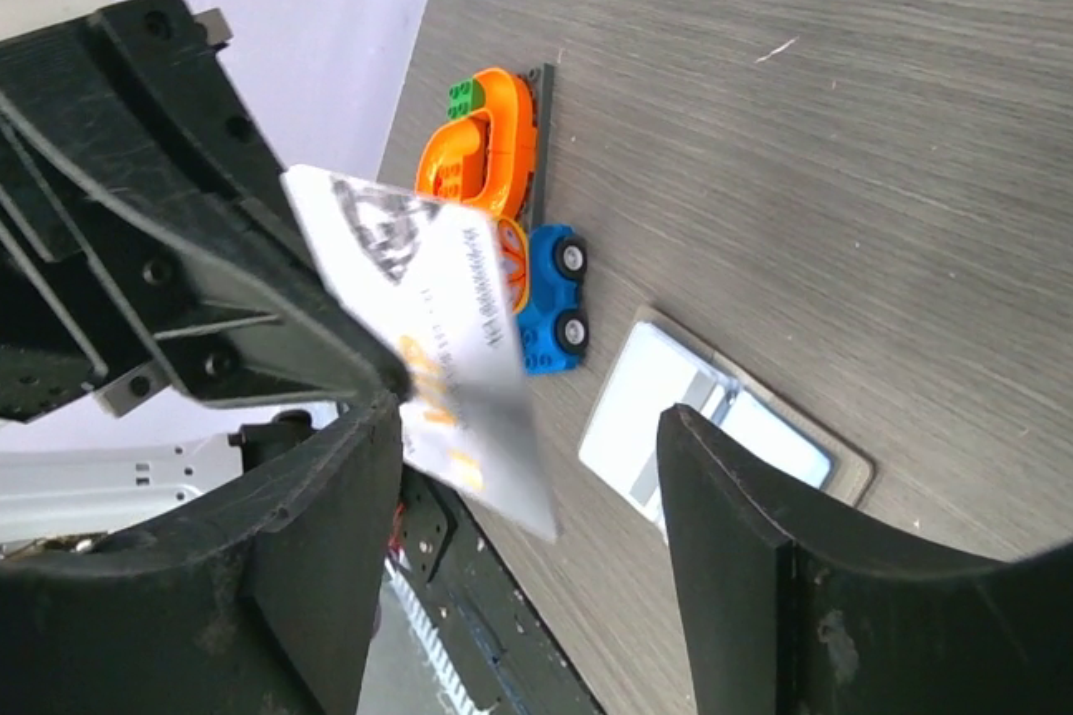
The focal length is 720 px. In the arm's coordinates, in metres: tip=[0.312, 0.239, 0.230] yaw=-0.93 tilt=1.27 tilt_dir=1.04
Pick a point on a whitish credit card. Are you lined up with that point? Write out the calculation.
Whitish credit card: pixel (405, 248)
Spot straight below the gripper: (528, 410)
Gap right in the image ≈ 0.004 m
Gap up in the image ≈ 0.028 m
Image right, in the arm's axes = (cos(yaw), sin(yaw)) = (cos(-0.93), sin(-0.93)) = (0.598, -0.802)
Image up, in the arm's axes = (-sin(yaw), cos(yaw)) = (0.802, 0.598)
Move = gap right * image right + gap up * image up = 0.004 * (0.598, -0.802) + 0.028 * (0.802, 0.598) = (0.025, 0.014) m
Target = tip + move = (0.312, 0.239) + (0.025, 0.014) = (0.337, 0.253) m
Distance to move = sqrt(0.025^2 + 0.014^2) = 0.029 m
Lined up (within 0.02 m)? 0.029 >= 0.02, so no
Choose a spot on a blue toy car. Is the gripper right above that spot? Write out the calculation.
Blue toy car: pixel (551, 319)
Spot straight below the gripper: (528, 410)
Gap right in the image ≈ -0.223 m (measured parallel to the ground, though from here the point appears right of the landing spot)
Gap up in the image ≈ 0.080 m
Image right, in the arm's axes = (cos(yaw), sin(yaw)) = (cos(-0.93), sin(-0.93)) = (0.598, -0.802)
Image up, in the arm's axes = (-sin(yaw), cos(yaw)) = (0.802, 0.598)
Move = gap right * image right + gap up * image up = -0.223 * (0.598, -0.802) + 0.080 * (0.802, 0.598) = (-0.069, 0.227) m
Target = tip + move = (0.312, 0.239) + (-0.069, 0.227) = (0.243, 0.466) m
Distance to move = sqrt((-0.069)^2 + 0.227^2) = 0.237 m
Lined up (within 0.02 m)? 0.237 >= 0.02, so no
